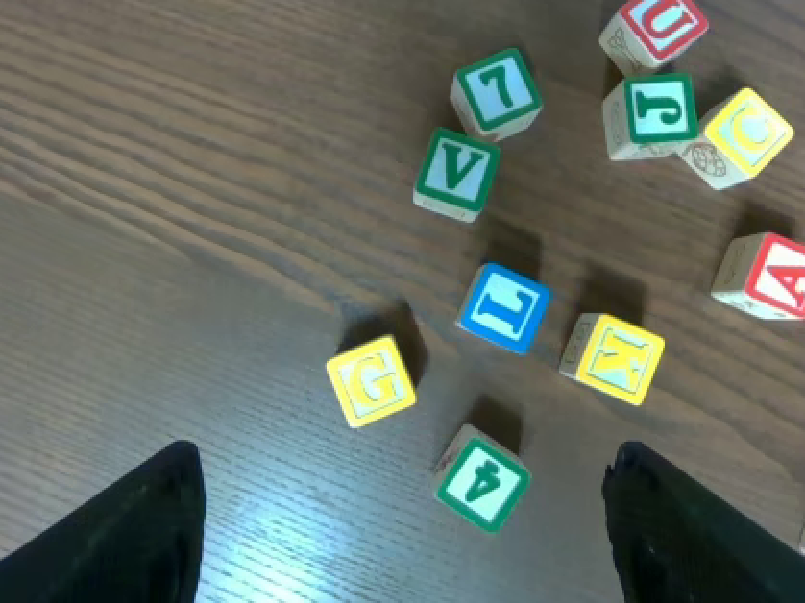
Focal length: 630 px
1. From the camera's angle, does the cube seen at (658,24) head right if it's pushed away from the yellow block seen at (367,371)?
Yes
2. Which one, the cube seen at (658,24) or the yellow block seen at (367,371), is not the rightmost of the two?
The yellow block
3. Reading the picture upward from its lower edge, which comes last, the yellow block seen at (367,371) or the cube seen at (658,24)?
The cube
